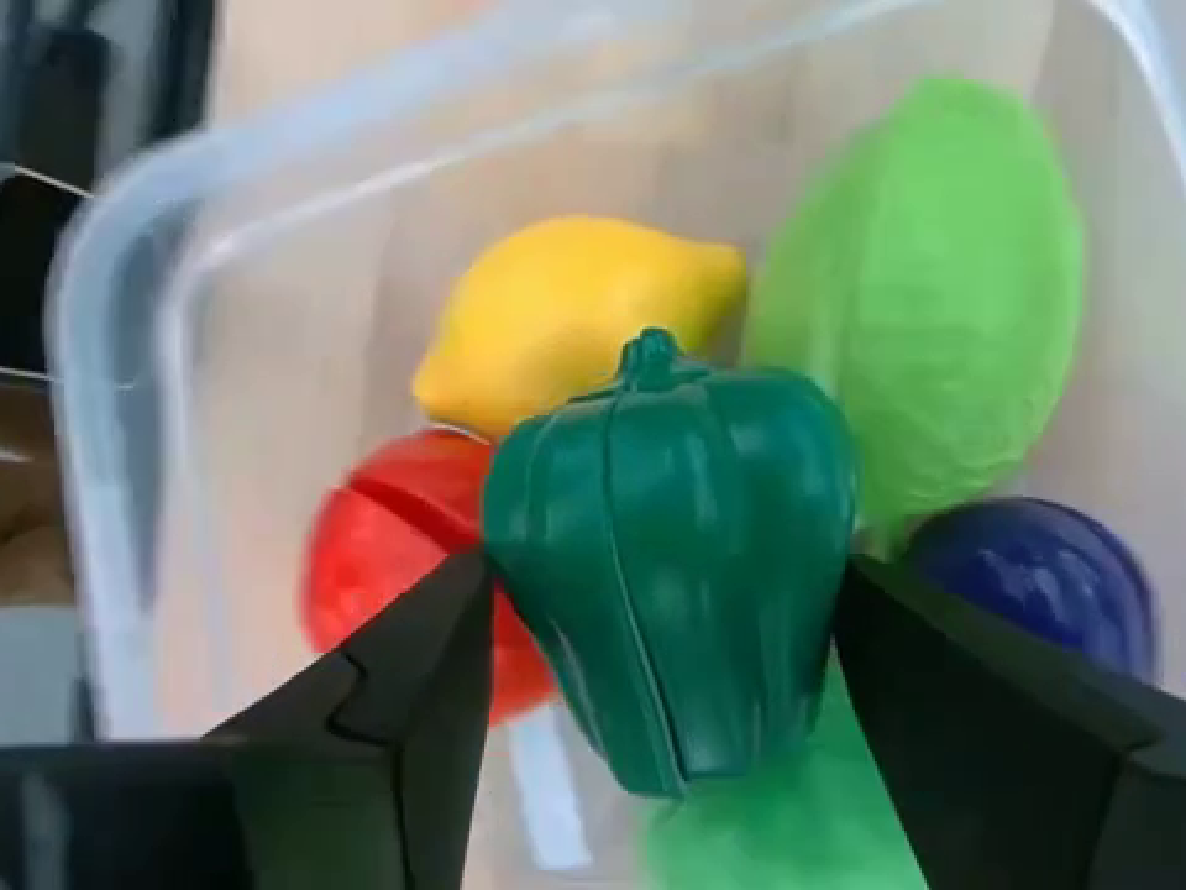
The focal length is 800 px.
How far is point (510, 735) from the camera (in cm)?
17.6
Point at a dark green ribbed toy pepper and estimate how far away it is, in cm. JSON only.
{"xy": [668, 493], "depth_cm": 9.1}
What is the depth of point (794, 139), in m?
0.166
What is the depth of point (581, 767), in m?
0.172
